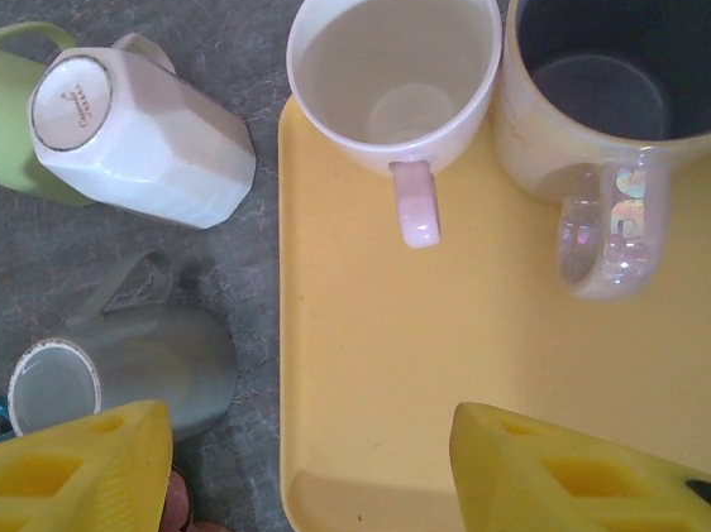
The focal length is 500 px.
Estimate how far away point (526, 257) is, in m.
0.257
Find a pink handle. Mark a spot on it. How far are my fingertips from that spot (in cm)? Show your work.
Where the fingertips would meet: at (313, 425), depth ≈ 9.3 cm
Pink handle: at (416, 204), depth ≈ 18.8 cm
Forward = object depth - fingertip depth = 18.8 - 9.3 = 9.5 cm
Right of the fingertips ≈ 4.0 cm
Down from the fingertips ≈ -4.9 cm
Straight-line distance = sqrt(forward^2 + right^2 + down^2) = sqrt(9.5^2 + 4.0^2 + (-4.9)^2) = 11.4 cm
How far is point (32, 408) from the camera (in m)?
0.221
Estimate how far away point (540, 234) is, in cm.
25.6
